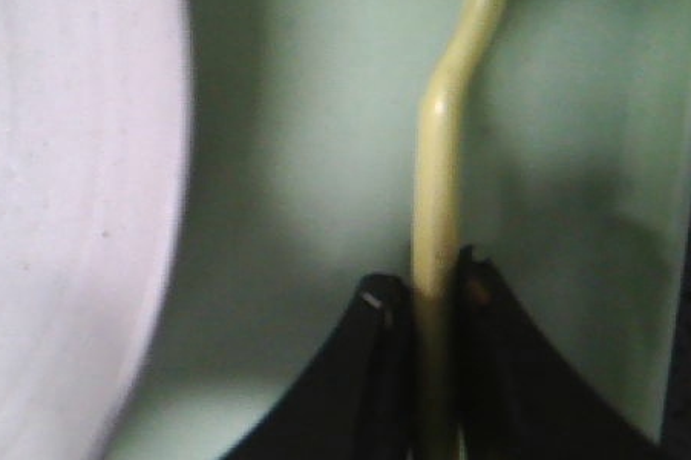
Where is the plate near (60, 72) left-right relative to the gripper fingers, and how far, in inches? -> 2.5 inches to the left
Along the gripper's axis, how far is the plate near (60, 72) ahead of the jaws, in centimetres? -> 2.5 centimetres
